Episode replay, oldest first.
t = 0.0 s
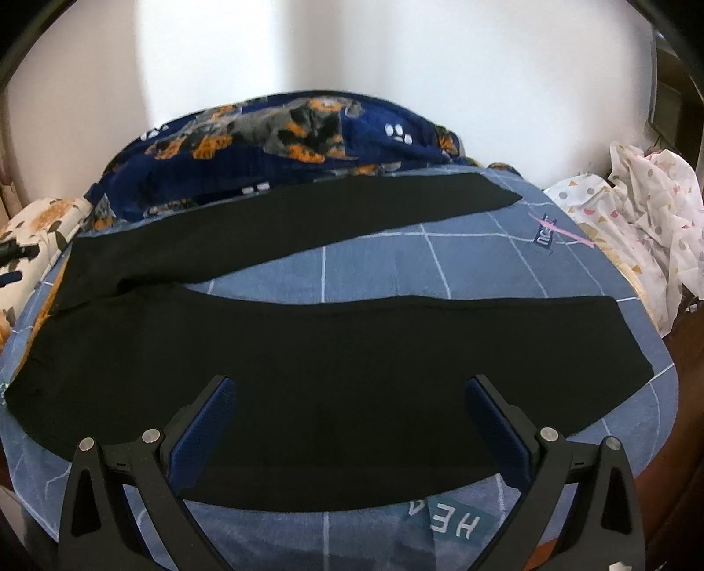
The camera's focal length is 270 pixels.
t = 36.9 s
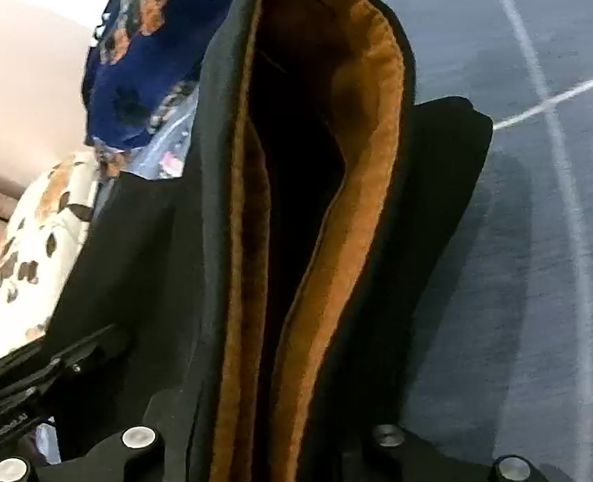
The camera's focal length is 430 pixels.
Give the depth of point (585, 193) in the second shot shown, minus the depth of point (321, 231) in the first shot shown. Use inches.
-8.8 inches
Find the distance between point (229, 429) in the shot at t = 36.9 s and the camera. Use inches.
around 3.0 inches
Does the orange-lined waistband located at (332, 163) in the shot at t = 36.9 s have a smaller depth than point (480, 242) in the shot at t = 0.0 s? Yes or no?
yes
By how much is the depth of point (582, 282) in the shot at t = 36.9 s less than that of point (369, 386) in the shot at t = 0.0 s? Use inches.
3.4 inches
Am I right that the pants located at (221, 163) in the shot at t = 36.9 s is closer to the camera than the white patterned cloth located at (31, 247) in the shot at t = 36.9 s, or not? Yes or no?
yes
